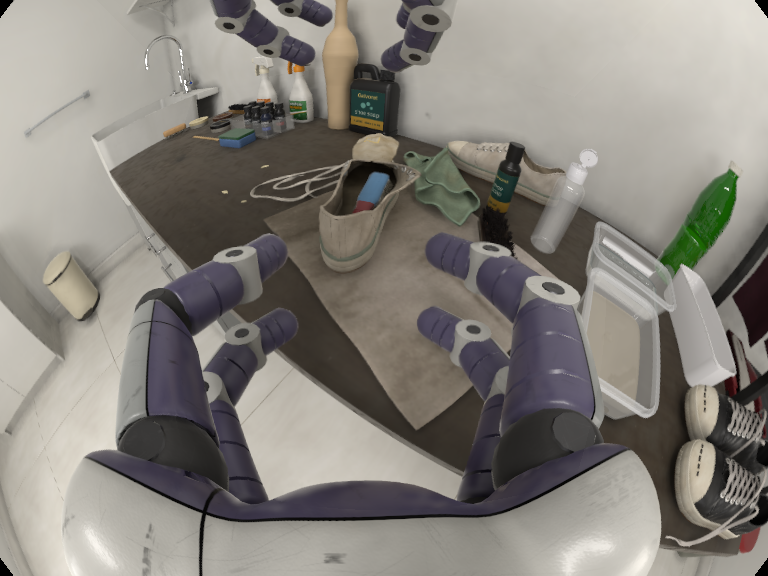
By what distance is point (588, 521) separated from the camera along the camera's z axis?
0.085ft

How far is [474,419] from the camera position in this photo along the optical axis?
23.2 centimetres

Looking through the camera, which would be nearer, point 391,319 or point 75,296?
point 391,319

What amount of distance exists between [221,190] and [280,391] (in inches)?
29.89

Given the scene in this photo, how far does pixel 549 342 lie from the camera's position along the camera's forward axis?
78 millimetres

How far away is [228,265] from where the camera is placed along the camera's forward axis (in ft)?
0.426

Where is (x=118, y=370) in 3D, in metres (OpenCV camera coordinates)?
(-1.263, 0.392, 0.882)

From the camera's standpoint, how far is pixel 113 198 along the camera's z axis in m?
1.108

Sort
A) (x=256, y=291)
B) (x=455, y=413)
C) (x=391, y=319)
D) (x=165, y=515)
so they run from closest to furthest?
(x=165, y=515) → (x=256, y=291) → (x=455, y=413) → (x=391, y=319)

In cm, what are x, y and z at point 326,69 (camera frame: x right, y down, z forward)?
(-14.3, -54.4, 54.8)

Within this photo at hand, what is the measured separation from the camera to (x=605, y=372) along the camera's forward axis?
0.236m

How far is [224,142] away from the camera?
60.7cm

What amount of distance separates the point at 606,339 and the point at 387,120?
2.079ft

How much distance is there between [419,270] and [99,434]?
149.8 centimetres

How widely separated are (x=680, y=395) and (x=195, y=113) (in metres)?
1.712

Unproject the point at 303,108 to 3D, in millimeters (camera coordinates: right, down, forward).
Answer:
(-235, -525, 689)

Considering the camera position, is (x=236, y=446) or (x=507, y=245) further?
(x=507, y=245)

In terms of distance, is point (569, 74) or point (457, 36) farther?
point (457, 36)

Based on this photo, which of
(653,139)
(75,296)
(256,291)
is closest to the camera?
(256,291)

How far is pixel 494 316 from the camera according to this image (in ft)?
1.003

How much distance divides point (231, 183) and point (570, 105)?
0.701m

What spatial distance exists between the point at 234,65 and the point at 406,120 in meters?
0.820

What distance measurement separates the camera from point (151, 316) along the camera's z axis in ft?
0.259
